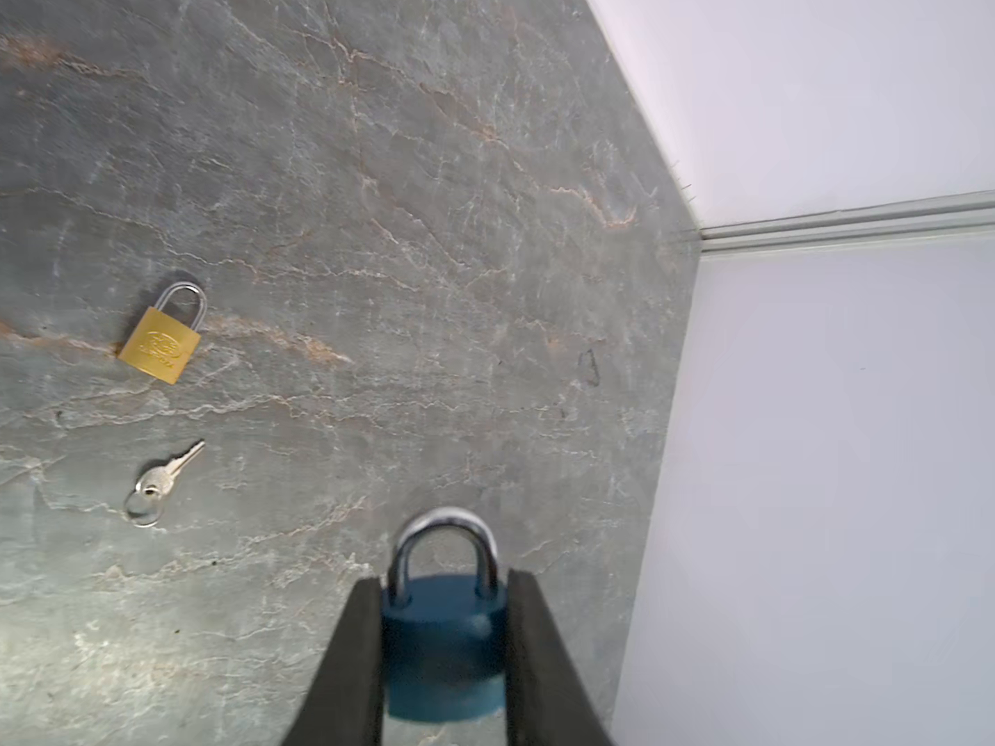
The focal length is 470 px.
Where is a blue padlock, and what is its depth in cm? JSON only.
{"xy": [446, 613], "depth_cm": 8.0}
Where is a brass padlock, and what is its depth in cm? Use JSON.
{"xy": [158, 350], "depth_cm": 20.4}
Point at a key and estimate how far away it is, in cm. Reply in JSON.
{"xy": [144, 506], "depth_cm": 21.0}
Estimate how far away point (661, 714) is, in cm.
54.1
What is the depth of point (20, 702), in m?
0.18
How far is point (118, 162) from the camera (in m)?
0.20
